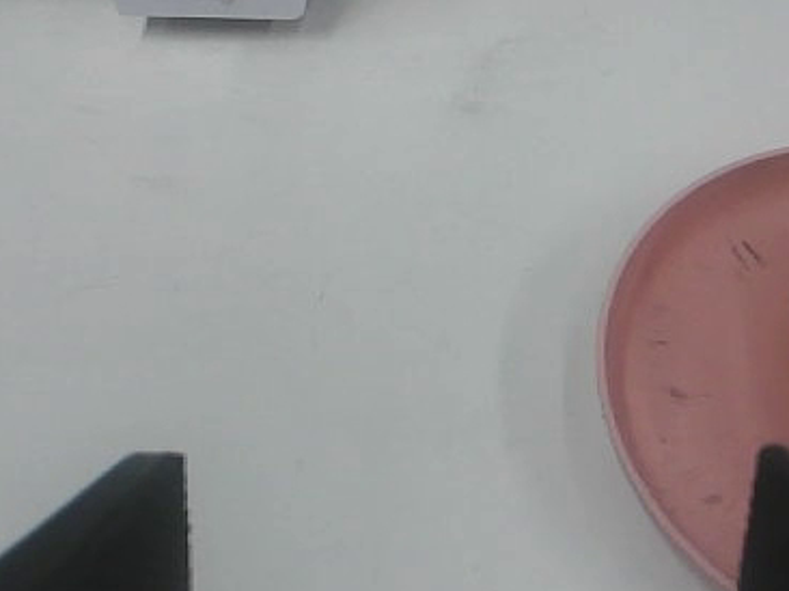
What's the horizontal offset of the shallow pink plate @ (x=699, y=356) from the tool tip in this view? Reply in plain English.
I'd say 9.0 centimeters right.
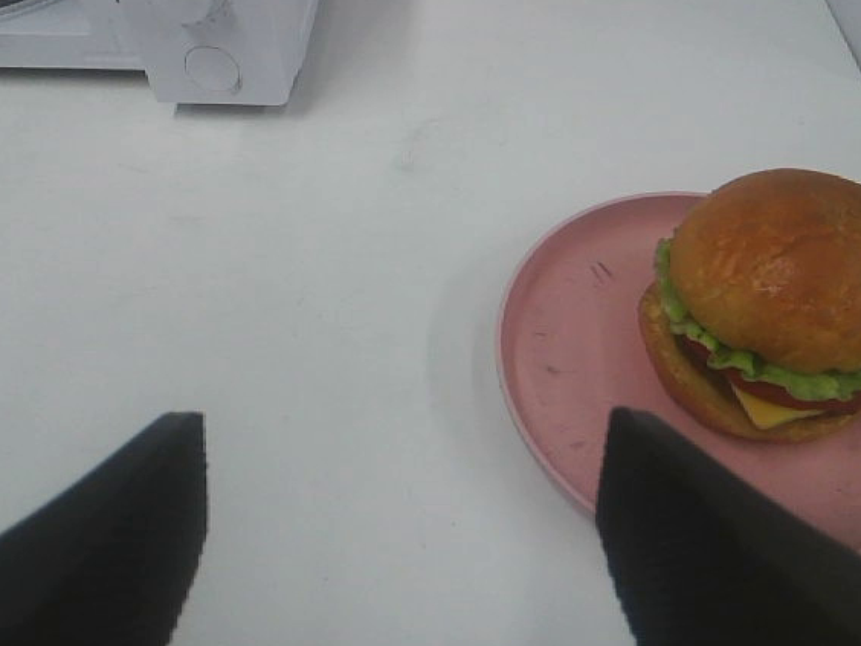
What's the horizontal offset of the burger @ (x=774, y=300) from the tool tip in this view? Reply in plain English.
I'd say 14.3 centimeters right.
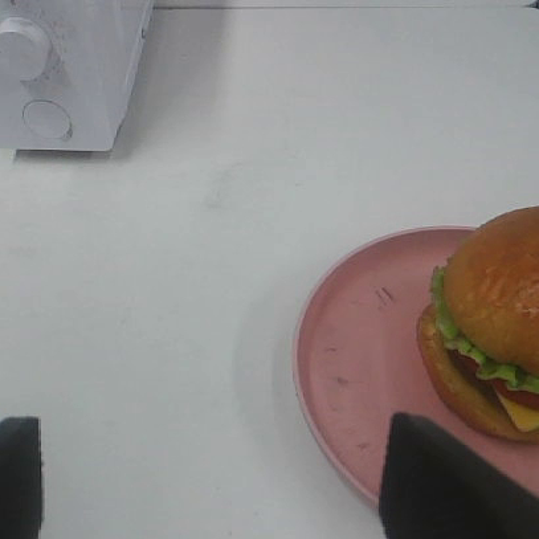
What's the horizontal offset of the burger @ (x=537, y=326) from the tool tip in this view? Reply in plain English.
I'd say 14.4 centimeters right.
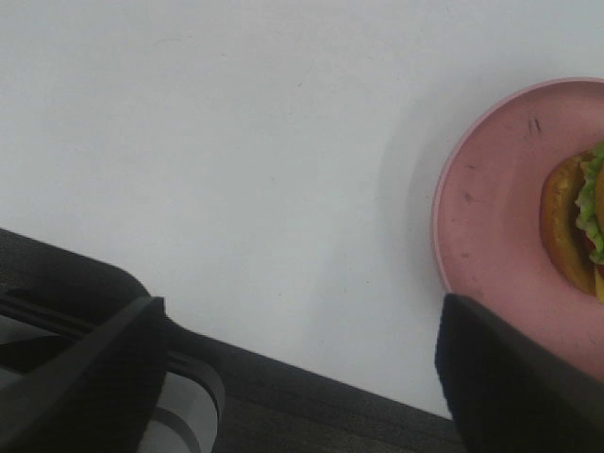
What's the horizontal offset of the burger @ (x=569, y=230) from the tool tip in this view? Reply in plain English.
I'd say 17.4 centimeters right.
